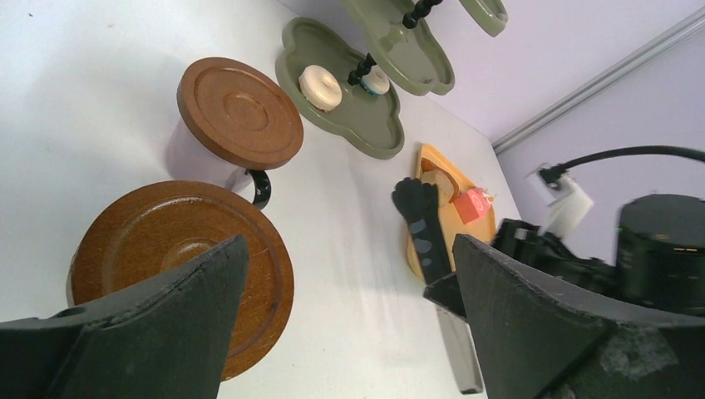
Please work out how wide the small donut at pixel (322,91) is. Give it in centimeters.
roughly 6.9 centimeters
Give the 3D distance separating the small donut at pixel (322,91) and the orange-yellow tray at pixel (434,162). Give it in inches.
roughly 11.4 inches
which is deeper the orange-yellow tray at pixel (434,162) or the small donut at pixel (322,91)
the orange-yellow tray
